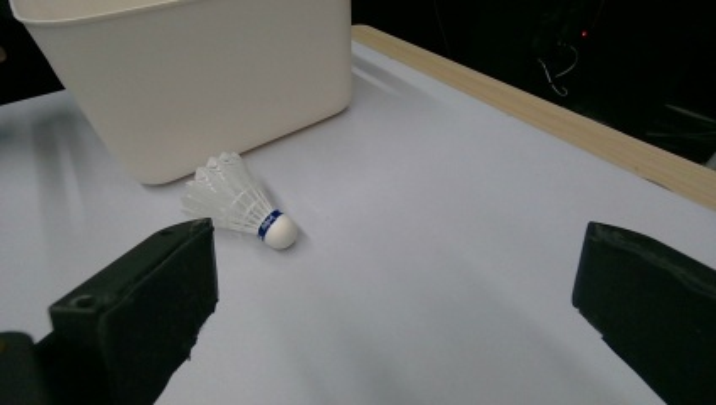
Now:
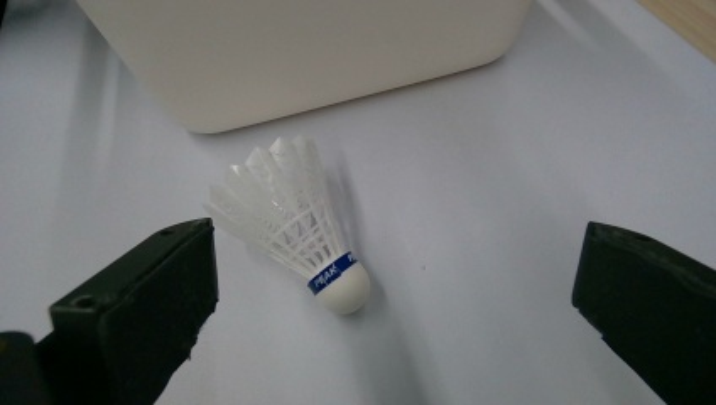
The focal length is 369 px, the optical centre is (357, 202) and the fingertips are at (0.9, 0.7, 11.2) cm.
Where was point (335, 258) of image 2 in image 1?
[268, 215]
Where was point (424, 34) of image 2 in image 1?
[293, 93]
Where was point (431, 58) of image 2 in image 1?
[301, 108]
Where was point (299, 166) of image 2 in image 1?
[233, 170]
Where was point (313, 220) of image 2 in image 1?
[247, 197]
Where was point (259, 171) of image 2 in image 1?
[204, 180]
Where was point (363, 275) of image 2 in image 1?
[289, 222]
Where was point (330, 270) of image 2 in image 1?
[267, 220]
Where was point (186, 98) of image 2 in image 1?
[145, 152]
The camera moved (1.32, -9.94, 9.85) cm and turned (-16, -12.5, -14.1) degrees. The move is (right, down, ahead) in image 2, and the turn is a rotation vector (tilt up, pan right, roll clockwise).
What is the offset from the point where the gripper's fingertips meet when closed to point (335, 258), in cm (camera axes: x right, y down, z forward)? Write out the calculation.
Match in image 1: (268, 215)
Lens distortion: small
Corrected for the turn = (268, 215) rotated by (16, 12.5, 14.1) degrees = (361, 99)
Shift in y = 99 - 258 = -159 px
Pixels from centre = 99 - 202 = -103 px
Depth = (focal length * move down - pixels from centre * move ahead) / shift = (369 * (-9.94) - (-103) * 9.85) / (-159) = (-3667.86 - (-1014.55)) / (-159) = -2653.31 / (-159) = 16.7 cm
Right of the camera = (x - centre x) * depth / focal length = (335 - 357) * 16.7 / 369 = -1.0 cm
Down from the camera = (y - centre y) * depth / focal length = (258 - 202) * 16.7 / 369 = 2.5 cm
From the fingertips = (right, down, depth) - fingertips = (-1.0, 2.5, 16.7) - (0.9, 0.7, 11.2) = (-1.9, 1.8, 5.5) cm
Would closing now pinch that exact spot? no
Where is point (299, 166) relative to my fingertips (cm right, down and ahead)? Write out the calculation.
Match in image 1: (233, 170)
Lens distortion: small
Corrected for the turn = (233, 170) rotated by (16, 12.5, 14.1) degrees = (336, 44)
Shift in y = 44 - 166 = -122 px
Pixels from centre = 44 - 202 = -158 px
Depth = (focal length * move down - pixels from centre * move ahead) / shift = (369 * (-9.94) - (-158) * 9.85) / (-122) = (-3667.86 - (-1556.3)) / (-122) = -2111.56 / (-122) = 17.3 cm
Right of the camera = (x - centre x) * depth / focal length = (299 - 357) * 17.3 / 369 = -2.7 cm
Down from the camera = (y - centre y) * depth / focal length = (166 - 202) * 17.3 / 369 = -1.7 cm
From the fingertips = (right, down, depth) - fingertips = (-2.7, -1.7, 17.3) - (0.9, 0.7, 11.2) = (-3.6, -2.4, 6.1) cm
Would closing now pinch that exact spot? no
